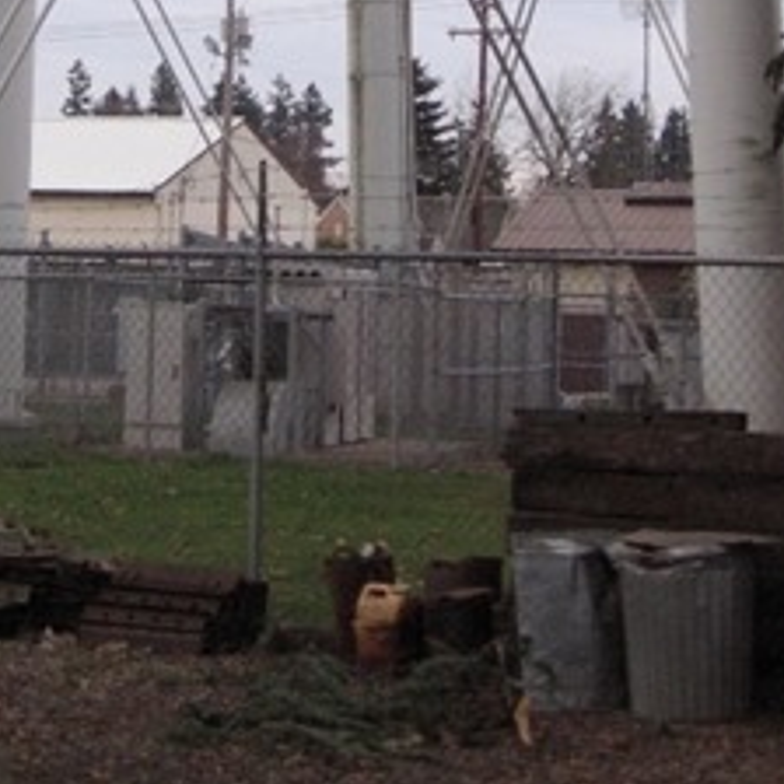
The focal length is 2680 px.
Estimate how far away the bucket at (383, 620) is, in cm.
1172.7
